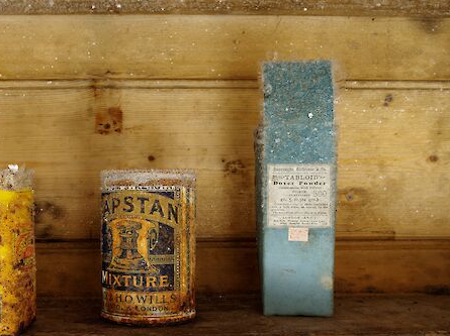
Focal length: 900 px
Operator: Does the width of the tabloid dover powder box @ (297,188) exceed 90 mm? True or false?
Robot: False
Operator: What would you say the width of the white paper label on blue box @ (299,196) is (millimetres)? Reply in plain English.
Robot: 53 mm
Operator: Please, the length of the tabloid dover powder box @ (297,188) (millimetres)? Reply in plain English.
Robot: Approximately 182 mm.
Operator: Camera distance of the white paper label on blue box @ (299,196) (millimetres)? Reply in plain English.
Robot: About 651 mm from the camera.
